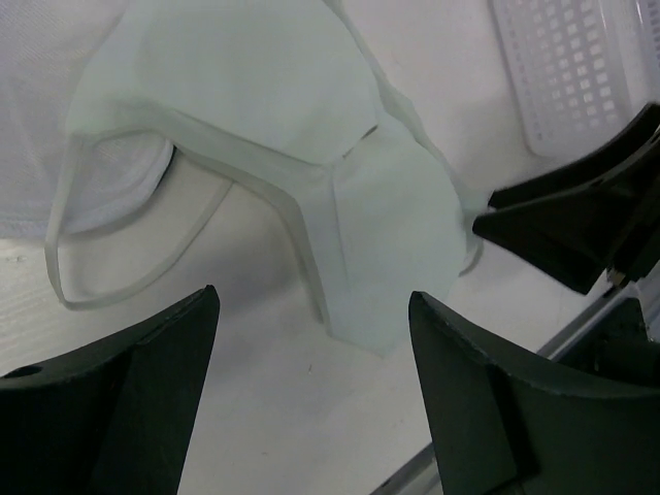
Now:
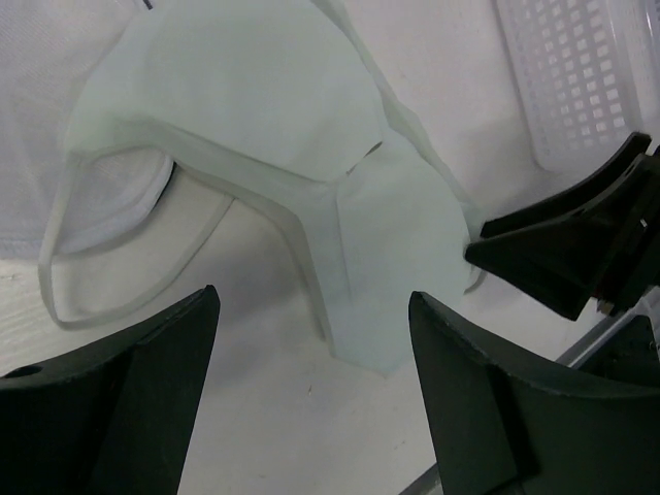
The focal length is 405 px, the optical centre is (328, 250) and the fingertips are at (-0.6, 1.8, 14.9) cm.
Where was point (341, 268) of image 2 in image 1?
[339, 249]
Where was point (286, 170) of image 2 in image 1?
[283, 153]
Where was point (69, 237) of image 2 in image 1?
[74, 218]
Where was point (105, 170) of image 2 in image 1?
[107, 154]
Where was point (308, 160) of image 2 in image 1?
[305, 143]
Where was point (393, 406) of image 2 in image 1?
[390, 386]
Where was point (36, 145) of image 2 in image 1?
[38, 128]
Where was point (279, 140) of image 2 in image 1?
[277, 124]
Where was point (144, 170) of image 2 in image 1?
[145, 154]
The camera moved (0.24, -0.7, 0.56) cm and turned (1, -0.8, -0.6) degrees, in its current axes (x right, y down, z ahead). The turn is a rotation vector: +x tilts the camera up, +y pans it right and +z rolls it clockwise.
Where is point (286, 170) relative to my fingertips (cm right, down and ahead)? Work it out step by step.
Same point in image 1: (283, 153)
Lens distortion: small
Corrected for the turn = (283, 153) rotated by (-1, 0.8, 0.6) degrees = (290, 160)
Disparity in y = 160 - 170 = -10 px
Pixels from centre = 160 - 250 = -90 px
Depth = (focal length × move down - pixels from centre × move ahead) / disparity = (405 × (-0.7) - (-90) × 0.56) / (-10) = (-283.5 - (-50.4)) / (-10) = -233.1 / (-10) = 23.3 cm
Right of the camera = (x - centre x) × depth / focal length = (286 - 328) × 23.3 / 405 = -2.4 cm
Down from the camera = (y - centre y) × depth / focal length = (170 - 250) × 23.3 / 405 = -4.6 cm
Offset = (right, down, depth) - fingertips = (-2.4, -4.6, 23.3) - (-0.6, 1.8, 14.9) = (-1.8, -6.4, 8.4) cm
If I closed now, would that point be between the fingertips? no
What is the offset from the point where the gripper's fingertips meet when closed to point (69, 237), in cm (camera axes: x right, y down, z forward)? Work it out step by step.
Same point in image 1: (74, 218)
Lens distortion: small, but the parallax is too slight for a reliable depth
Depth ≈ 17.4 cm
Right of the camera ≈ -11.3 cm
Down from the camera ≈ -0.5 cm
Offset = (right, down, depth) - fingertips = (-11.3, -0.5, 17.4) - (-0.6, 1.8, 14.9) = (-10.7, -2.3, 2.5) cm
If I closed now, would that point be between the fingertips? no
